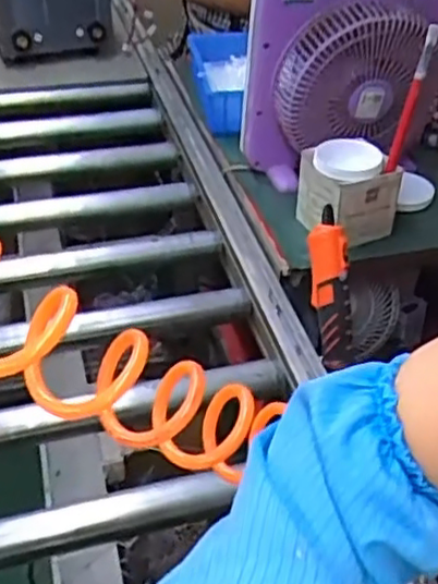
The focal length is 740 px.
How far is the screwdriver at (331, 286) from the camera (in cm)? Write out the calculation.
Edges: (324, 205), (334, 370)
True size across the view ≈ 21.0 cm
Size in pixels = √((334 − 324)² + (370 − 205)²) = 165 px
Depth = focal length × true size ÷ size in pixels = 740 × 21.0 ÷ 165 = 94.2 cm
